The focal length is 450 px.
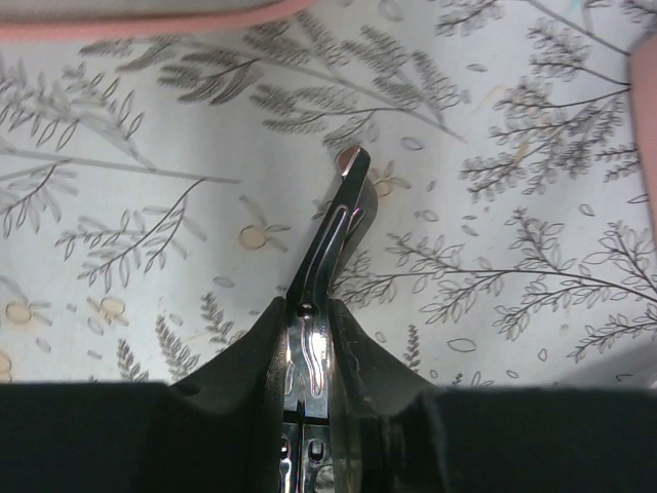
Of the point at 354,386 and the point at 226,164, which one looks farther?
the point at 226,164

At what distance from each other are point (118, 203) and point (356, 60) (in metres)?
0.09

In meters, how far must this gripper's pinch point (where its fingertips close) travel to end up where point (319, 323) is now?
0.007

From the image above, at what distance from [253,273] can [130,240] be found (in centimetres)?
4.1

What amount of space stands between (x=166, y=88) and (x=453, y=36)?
3.25 inches

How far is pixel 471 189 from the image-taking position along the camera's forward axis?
0.461 ft

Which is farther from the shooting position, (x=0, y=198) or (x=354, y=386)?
(x=0, y=198)

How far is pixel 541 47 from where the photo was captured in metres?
0.13

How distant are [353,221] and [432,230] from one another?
0.03 meters

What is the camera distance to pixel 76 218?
139 mm

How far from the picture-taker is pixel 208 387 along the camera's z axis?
7.3cm

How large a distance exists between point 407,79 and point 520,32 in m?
0.03

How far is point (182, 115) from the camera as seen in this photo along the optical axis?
129mm

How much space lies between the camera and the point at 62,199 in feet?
0.45

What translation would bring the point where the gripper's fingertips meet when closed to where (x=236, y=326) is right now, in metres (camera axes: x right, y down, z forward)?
(-0.025, 0.008, 0.005)

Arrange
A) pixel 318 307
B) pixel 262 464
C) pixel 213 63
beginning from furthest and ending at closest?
pixel 318 307 → pixel 213 63 → pixel 262 464

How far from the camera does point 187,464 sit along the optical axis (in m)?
0.04

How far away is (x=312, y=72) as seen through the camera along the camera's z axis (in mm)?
127

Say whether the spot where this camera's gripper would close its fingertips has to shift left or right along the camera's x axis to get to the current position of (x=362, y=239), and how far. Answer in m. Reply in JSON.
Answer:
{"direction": "right", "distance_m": 0.018}

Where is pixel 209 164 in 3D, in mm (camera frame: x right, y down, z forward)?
(-36, -25, 135)

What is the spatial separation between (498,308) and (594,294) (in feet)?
0.11

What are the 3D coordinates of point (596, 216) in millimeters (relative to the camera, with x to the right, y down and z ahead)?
(86, -10, 145)

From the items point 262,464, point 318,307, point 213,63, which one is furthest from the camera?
point 318,307

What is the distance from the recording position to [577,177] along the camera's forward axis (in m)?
0.14

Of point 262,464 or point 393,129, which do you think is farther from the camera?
point 393,129

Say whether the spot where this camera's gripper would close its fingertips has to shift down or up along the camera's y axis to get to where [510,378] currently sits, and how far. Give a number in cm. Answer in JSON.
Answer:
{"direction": "down", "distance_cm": 2.9}

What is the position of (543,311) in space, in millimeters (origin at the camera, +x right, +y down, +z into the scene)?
(75, 23, 156)
